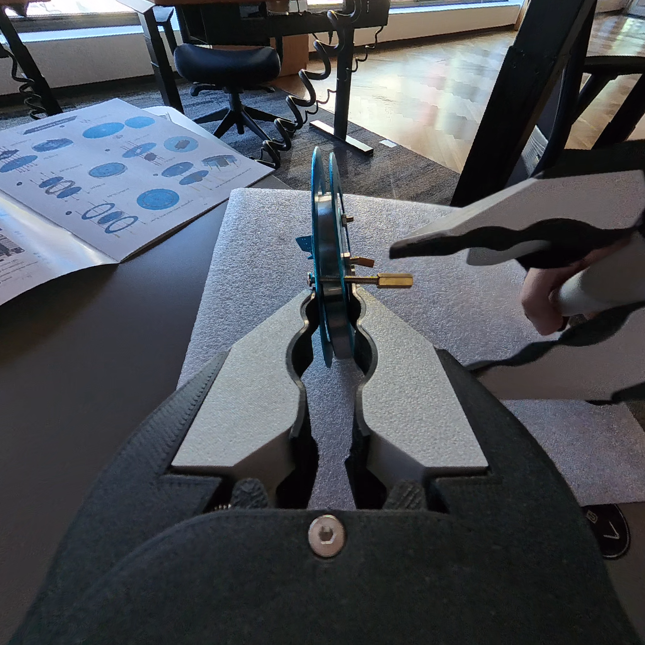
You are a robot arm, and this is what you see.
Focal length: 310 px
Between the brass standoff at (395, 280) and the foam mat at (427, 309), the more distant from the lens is the foam mat.
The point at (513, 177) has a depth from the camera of 32.5 inches.
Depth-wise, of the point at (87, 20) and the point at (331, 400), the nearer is the point at (331, 400).
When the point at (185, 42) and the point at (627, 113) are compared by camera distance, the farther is the point at (185, 42).
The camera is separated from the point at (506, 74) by 17.5 inches.
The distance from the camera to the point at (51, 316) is 9.1 inches.
